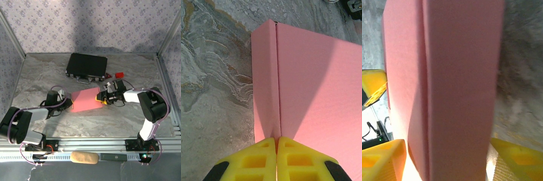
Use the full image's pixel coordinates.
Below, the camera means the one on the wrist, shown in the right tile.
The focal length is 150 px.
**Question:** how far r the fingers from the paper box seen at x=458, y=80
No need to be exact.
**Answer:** 5 cm

